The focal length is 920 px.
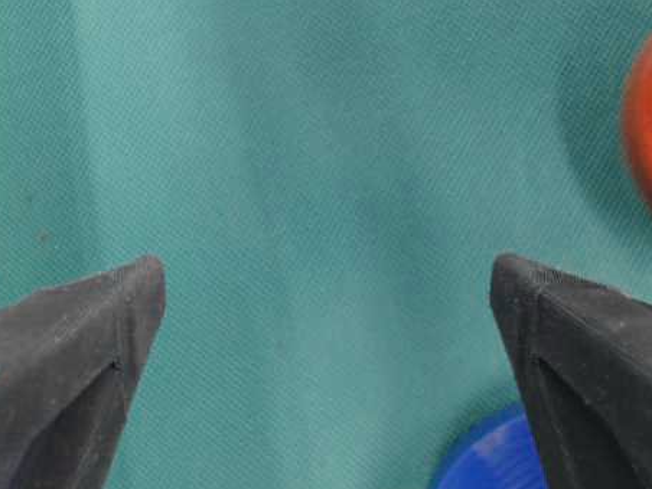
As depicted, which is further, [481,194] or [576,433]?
[481,194]

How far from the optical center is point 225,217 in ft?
0.768

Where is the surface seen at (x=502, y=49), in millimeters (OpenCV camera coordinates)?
(44, -49, 233)

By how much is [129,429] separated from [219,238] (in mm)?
54

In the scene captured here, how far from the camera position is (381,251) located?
0.232 metres

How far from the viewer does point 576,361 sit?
12.0 centimetres

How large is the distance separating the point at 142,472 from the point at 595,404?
147mm

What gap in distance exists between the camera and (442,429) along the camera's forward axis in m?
0.229

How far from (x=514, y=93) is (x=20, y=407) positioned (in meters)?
0.159

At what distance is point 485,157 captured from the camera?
232 mm

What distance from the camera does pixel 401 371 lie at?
230mm

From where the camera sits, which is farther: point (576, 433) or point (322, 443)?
point (322, 443)

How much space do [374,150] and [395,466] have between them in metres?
0.079

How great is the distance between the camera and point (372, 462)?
229mm

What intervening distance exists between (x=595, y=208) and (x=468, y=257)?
0.110 feet

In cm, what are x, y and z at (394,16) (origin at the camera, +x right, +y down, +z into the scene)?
(1.7, -5.8, 23.5)

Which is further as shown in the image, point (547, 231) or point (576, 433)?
point (547, 231)

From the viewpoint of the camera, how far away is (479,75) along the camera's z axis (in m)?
0.233

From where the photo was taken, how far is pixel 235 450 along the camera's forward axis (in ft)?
0.758

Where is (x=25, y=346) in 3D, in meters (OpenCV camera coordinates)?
(-0.037, 0.013, 0.113)
